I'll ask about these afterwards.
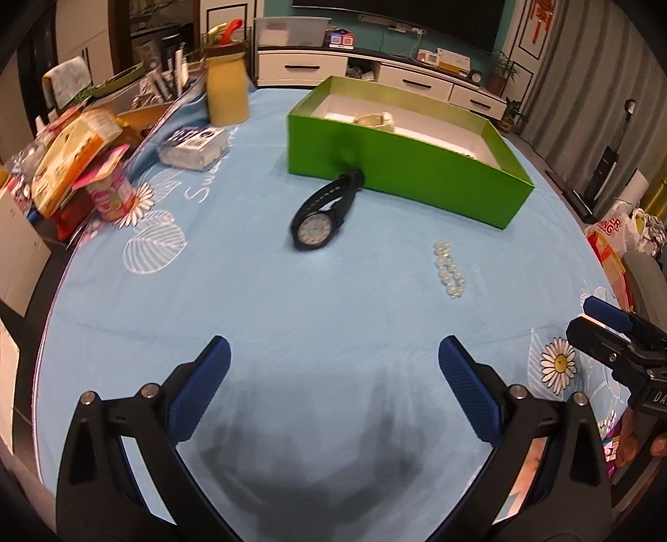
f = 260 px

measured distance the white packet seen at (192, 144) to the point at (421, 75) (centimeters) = 188.4
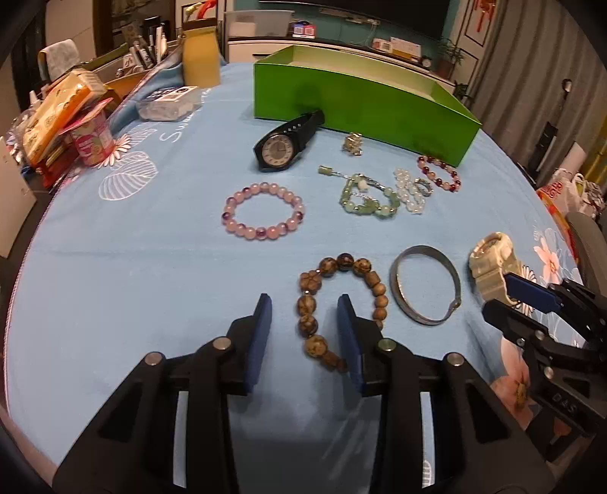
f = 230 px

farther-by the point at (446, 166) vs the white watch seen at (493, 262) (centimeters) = 12.0
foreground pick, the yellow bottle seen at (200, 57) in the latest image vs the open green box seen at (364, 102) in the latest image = open green box
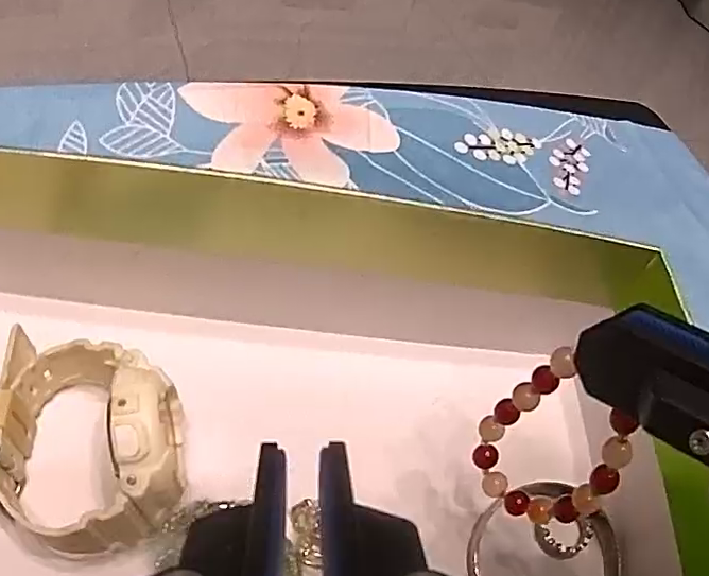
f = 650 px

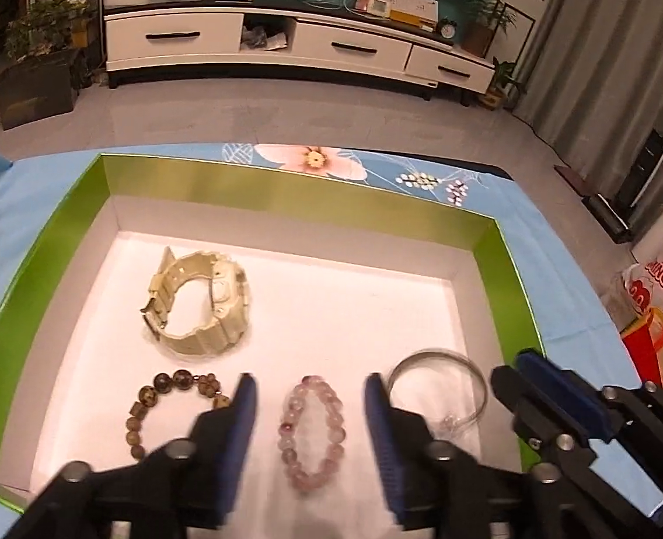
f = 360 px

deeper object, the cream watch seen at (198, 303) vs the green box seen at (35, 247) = cream watch
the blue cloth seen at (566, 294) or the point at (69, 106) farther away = point at (69, 106)
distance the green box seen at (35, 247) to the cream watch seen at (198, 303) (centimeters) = 11.0
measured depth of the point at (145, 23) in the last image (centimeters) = 107.7
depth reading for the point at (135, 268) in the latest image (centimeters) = 22.3
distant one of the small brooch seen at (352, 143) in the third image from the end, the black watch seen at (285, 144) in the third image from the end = small brooch
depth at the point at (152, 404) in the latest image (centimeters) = 16.7
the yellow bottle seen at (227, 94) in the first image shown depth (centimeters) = 30.2
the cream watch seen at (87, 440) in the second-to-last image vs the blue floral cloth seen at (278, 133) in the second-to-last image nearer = cream watch
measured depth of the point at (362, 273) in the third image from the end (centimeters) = 14.4
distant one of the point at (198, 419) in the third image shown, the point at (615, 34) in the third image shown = point at (615, 34) in the third image shown
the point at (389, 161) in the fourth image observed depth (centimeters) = 38.7
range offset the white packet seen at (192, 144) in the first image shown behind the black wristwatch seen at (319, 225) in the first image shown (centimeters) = 4.3
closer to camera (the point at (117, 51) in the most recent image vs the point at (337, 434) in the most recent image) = point at (337, 434) in the most recent image
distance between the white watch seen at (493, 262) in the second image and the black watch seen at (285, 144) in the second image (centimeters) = 19.1
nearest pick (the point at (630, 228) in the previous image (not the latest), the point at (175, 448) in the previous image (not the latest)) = point at (175, 448) in the previous image (not the latest)
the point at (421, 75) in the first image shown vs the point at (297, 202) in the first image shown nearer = point at (297, 202) in the first image shown
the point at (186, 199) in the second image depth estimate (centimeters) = 16.8
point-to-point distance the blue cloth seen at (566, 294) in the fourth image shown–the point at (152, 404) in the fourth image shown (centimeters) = 38.9
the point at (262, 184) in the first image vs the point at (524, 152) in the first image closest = point at (262, 184) in the first image
